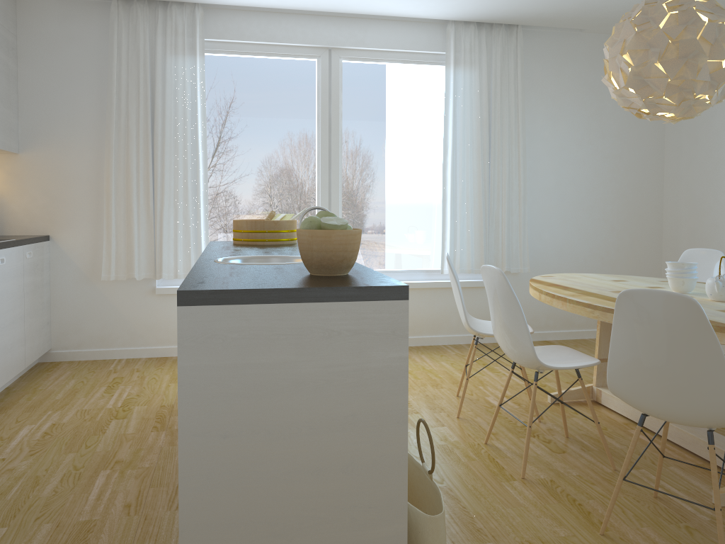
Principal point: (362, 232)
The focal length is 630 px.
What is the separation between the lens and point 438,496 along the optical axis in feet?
6.24

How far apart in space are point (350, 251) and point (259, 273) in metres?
0.31

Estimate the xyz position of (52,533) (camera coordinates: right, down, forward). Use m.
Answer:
(-1.10, 1.07, 2.22)

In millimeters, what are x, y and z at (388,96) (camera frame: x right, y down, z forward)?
(217, -1137, 5253)

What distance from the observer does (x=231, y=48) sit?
4.95 meters

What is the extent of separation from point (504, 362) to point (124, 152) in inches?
128

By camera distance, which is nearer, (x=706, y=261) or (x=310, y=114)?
(x=706, y=261)

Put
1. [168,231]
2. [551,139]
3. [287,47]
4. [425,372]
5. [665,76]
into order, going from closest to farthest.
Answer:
[665,76]
[425,372]
[168,231]
[287,47]
[551,139]

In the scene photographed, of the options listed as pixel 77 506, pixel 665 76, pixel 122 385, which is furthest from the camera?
pixel 122 385

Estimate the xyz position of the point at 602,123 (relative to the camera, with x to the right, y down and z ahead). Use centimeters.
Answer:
(213, -97, 556)

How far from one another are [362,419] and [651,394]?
41.6 inches

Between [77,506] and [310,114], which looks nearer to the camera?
[77,506]

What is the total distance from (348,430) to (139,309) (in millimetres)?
3575

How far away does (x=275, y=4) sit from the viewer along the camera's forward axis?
15.6 feet

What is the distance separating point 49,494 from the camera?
2.53 meters

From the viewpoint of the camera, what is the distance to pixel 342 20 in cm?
506

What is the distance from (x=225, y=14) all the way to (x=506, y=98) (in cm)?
239

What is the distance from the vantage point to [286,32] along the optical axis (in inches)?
196

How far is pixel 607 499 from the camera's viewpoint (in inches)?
98.3

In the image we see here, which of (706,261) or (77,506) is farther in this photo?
(706,261)

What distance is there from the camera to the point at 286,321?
1.62 metres

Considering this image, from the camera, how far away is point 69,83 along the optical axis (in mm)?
4661

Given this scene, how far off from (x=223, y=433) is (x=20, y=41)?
4138mm
